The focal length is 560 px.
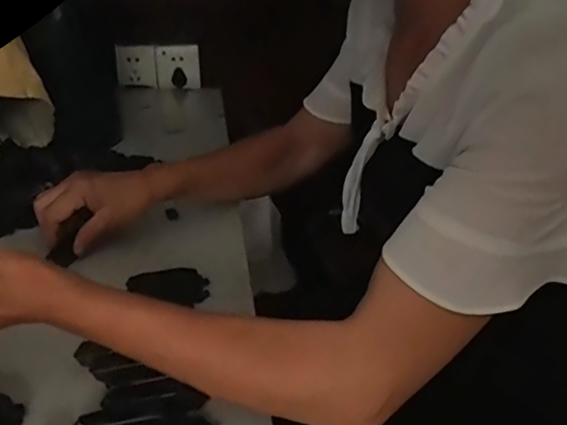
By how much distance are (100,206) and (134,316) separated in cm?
23.7

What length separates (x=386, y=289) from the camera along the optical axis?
361 millimetres

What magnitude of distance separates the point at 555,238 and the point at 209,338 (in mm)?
235

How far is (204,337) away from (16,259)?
0.138 metres

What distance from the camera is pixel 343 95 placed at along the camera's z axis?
25.34 inches

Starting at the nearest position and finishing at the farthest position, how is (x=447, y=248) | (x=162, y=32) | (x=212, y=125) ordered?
(x=447, y=248)
(x=212, y=125)
(x=162, y=32)

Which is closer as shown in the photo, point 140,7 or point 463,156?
point 463,156

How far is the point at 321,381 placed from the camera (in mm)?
361

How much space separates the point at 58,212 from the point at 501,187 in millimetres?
421

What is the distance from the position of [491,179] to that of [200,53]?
0.929 meters

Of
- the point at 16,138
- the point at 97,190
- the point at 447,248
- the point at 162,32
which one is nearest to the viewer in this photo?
the point at 447,248

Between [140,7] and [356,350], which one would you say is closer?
[356,350]

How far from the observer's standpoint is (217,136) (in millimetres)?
977

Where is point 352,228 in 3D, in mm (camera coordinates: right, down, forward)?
(69, 16, 566)

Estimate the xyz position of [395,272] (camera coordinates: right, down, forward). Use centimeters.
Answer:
(7.2, 3.8, 36.1)

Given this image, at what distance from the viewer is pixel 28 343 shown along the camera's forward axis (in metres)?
0.460

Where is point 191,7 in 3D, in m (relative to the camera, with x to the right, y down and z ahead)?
(-0.193, -0.427, 1.177)

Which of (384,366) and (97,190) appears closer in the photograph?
(384,366)

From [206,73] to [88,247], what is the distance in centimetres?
68.0

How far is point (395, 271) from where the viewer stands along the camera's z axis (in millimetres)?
361

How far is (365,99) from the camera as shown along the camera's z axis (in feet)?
1.780

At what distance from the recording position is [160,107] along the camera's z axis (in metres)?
1.062

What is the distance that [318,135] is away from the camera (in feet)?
2.322
